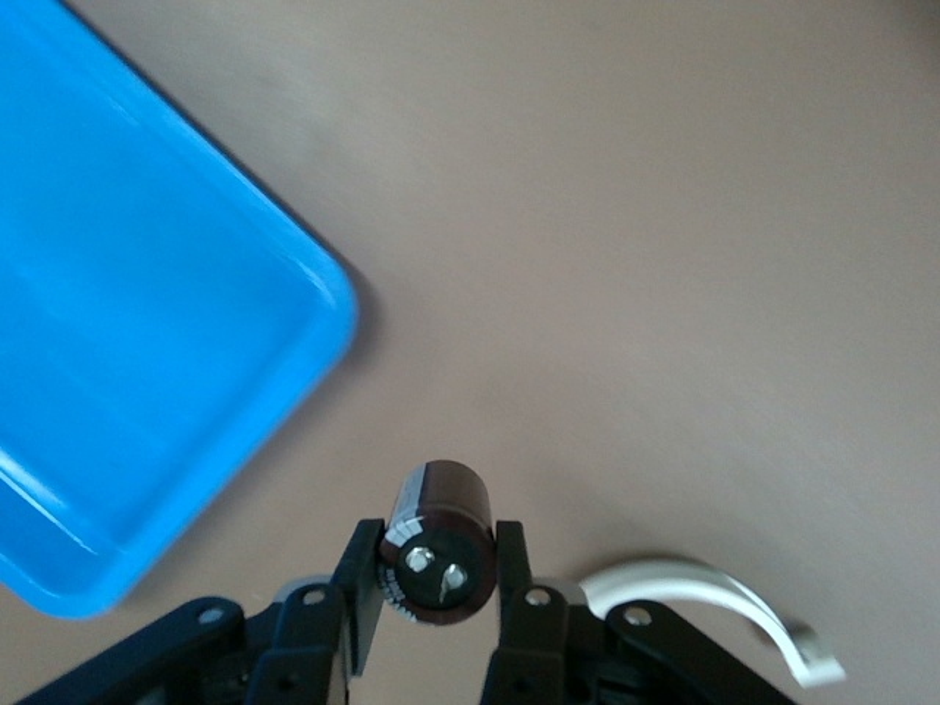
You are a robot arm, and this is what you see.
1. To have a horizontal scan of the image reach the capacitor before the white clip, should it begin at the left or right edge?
Left
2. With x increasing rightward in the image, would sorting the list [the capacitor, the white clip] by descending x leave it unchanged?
No
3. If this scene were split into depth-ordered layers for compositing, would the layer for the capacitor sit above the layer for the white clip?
Yes
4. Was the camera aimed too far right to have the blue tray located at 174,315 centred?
Yes
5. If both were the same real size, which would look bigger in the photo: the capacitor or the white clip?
The capacitor
